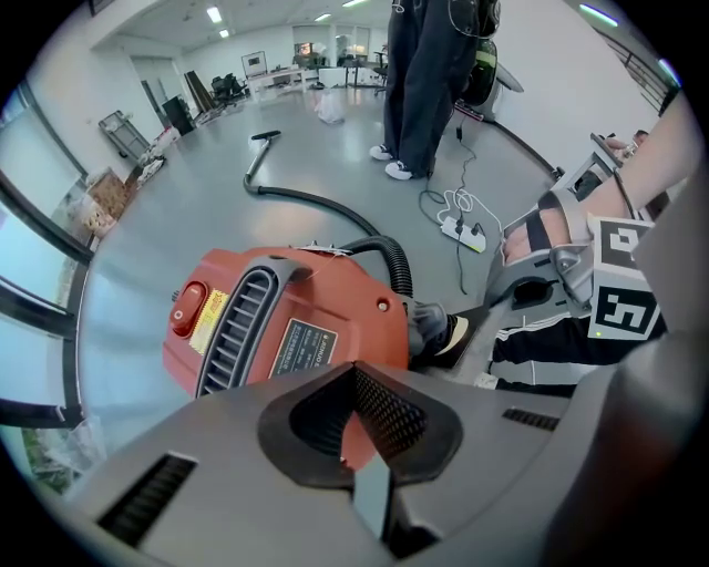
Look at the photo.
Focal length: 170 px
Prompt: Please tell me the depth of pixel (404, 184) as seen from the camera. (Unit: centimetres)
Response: roughly 79.7 cm

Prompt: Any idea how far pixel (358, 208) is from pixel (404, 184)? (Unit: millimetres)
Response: roughly 321 mm

